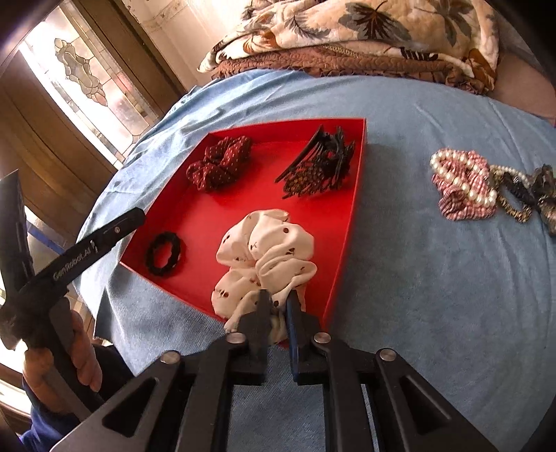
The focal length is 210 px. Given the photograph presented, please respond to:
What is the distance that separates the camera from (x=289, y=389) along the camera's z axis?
12.1cm

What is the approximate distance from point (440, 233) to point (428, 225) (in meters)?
0.013

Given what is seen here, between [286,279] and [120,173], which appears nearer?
[286,279]

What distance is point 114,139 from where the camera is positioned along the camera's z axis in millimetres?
731

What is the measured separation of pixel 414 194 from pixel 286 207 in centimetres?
12.7

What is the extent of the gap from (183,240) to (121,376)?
18.8cm

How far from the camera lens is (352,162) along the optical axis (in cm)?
20.4

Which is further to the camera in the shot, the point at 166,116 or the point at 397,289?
the point at 166,116

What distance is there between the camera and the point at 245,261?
0.139 metres

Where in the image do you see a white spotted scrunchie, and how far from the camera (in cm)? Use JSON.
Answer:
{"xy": [263, 250], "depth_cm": 12.9}

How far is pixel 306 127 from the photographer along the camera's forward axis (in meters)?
0.234

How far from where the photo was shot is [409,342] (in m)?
0.110

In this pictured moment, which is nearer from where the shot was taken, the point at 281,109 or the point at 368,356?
the point at 368,356

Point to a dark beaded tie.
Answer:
(521,195)

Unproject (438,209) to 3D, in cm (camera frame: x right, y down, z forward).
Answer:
(14.9, -2.8, 15.1)

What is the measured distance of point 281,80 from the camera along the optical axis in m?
0.407

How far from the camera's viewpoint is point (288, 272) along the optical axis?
0.120 m

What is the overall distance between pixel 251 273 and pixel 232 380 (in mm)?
77

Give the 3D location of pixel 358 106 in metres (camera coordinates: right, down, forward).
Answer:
(0.131, -0.207, 0.267)

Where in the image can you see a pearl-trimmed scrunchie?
[462,184]
